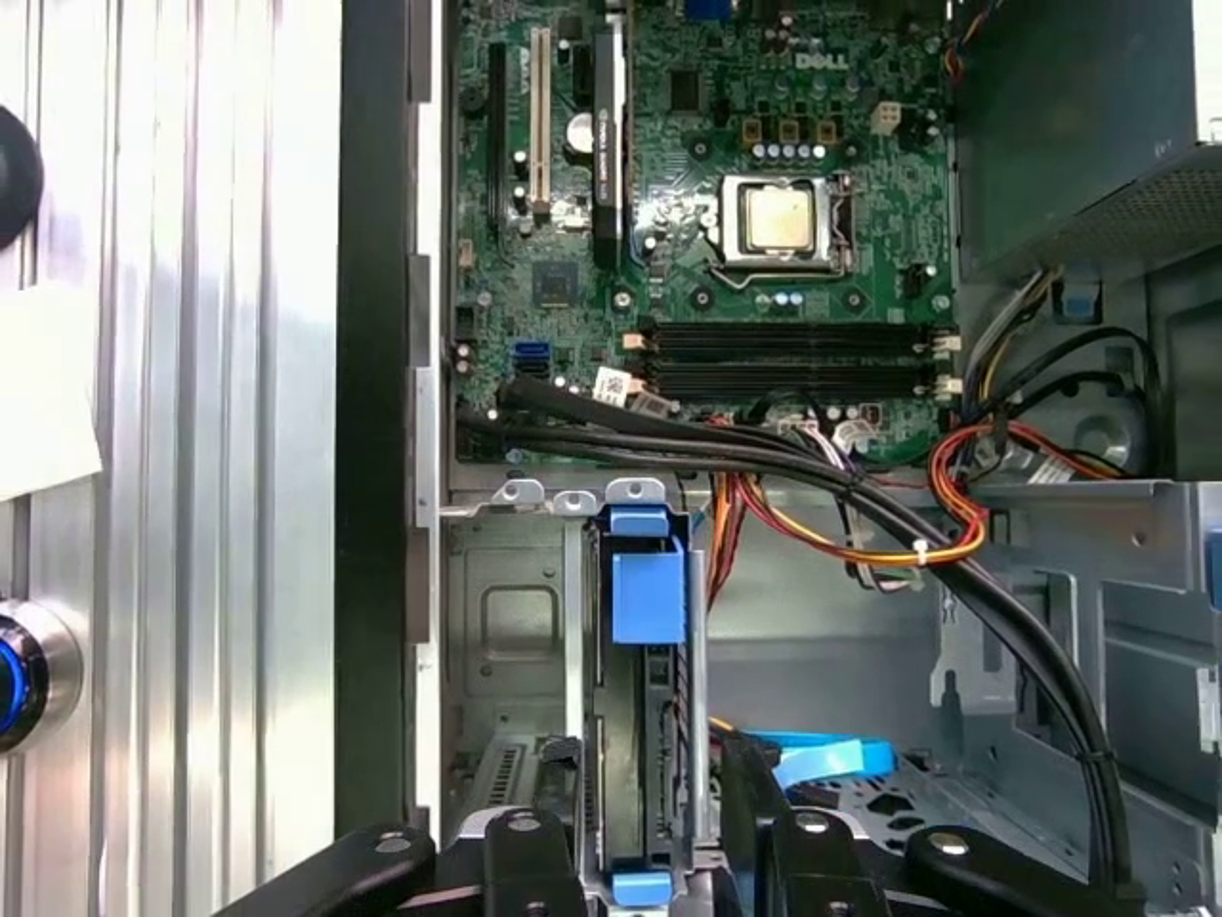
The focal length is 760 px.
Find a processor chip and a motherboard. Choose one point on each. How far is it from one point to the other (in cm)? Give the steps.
Processor chip: at (778, 214), depth ≈ 36.5 cm
Motherboard: at (701, 186), depth ≈ 36.7 cm
Offset across the image ≈ 4.0 cm
Depth offset = 36.7 - 36.5 = 0.2 cm
Distance = sqrt(offset across the image^2 + depth offset^2) = sqrt(4.0^2 + 0.2^2) = 4.0 cm
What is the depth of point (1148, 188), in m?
0.264
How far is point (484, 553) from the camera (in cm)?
37.0
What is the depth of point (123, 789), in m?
0.364
